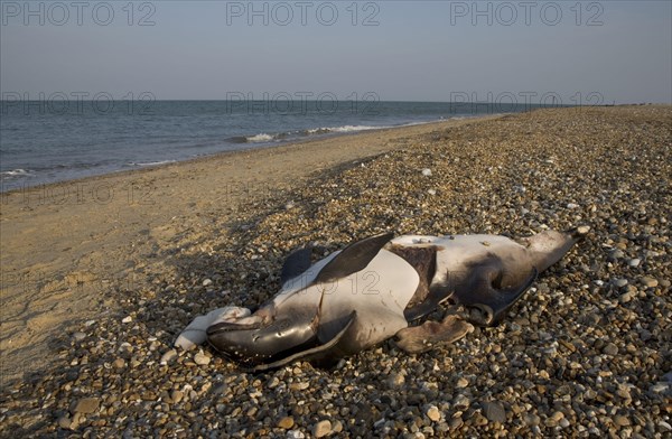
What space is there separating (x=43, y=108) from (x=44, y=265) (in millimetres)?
55751

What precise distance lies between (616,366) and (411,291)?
5.53 ft

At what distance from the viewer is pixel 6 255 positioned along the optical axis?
7359 millimetres

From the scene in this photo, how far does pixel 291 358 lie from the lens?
3816 millimetres

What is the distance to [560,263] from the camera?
17.5 feet

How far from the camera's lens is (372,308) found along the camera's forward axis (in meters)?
4.25

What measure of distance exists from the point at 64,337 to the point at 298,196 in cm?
478

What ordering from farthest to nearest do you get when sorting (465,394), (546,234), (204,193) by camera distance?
(204,193), (546,234), (465,394)

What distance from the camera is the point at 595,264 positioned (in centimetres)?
516

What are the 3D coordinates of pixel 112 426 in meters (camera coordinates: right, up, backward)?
(-1.48, -1.37, -3.43)

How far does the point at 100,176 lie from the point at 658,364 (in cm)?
1392

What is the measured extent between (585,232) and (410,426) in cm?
358

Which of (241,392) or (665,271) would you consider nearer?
(241,392)

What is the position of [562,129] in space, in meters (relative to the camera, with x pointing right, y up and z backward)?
(6.57, 2.61, -14.95)

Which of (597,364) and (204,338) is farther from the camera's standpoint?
(204,338)

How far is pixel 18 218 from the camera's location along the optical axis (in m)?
9.37

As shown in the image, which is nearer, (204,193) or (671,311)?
(671,311)

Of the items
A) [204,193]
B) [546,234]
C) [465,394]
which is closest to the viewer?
[465,394]

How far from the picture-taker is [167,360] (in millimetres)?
4109

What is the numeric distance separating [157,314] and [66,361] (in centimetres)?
89

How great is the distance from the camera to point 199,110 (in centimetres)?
6203

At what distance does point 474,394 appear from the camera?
3.43 m

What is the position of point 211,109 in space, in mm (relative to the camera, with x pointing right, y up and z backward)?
(-16035, 14166, -66250)
